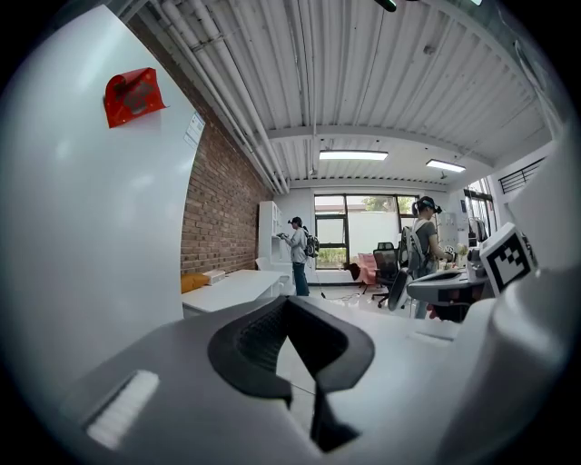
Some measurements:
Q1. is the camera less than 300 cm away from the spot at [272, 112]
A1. yes

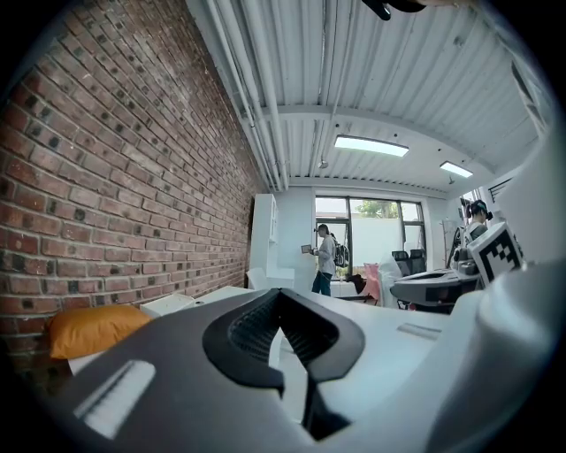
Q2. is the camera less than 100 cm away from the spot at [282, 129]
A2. no

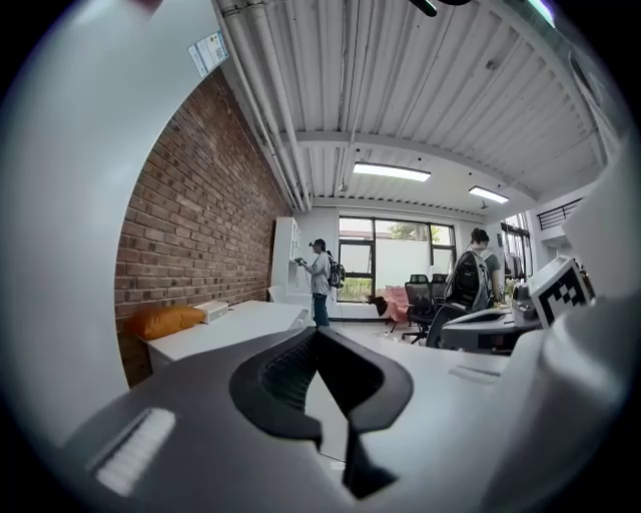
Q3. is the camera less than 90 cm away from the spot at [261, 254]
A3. no

